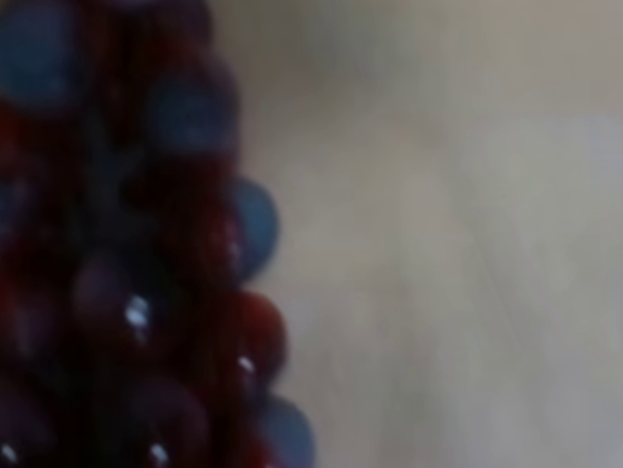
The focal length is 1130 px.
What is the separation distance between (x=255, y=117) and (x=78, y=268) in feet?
0.141

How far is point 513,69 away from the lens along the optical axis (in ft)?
0.659

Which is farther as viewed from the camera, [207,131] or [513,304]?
[513,304]

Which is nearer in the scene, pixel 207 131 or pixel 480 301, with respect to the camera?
pixel 207 131

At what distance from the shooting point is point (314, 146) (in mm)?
205

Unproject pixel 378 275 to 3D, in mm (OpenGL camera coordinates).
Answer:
(13, -8, -211)

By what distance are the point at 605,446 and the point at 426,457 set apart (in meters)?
0.035

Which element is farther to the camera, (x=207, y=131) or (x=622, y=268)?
(x=622, y=268)

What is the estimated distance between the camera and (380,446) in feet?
0.724

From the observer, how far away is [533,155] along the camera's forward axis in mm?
205

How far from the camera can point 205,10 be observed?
18.3 centimetres

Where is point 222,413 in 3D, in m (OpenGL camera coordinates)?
(-0.015, -0.029, -0.186)

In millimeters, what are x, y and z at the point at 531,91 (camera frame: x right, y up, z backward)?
(40, 26, -202)

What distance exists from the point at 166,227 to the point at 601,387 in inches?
3.64

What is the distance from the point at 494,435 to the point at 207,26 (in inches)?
3.82

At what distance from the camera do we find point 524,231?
0.209 m

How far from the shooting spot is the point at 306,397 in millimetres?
218

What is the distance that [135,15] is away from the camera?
170 mm

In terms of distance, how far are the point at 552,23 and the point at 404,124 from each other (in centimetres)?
3.2

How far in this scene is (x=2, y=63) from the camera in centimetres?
16.5

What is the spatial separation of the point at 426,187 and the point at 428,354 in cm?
3.3
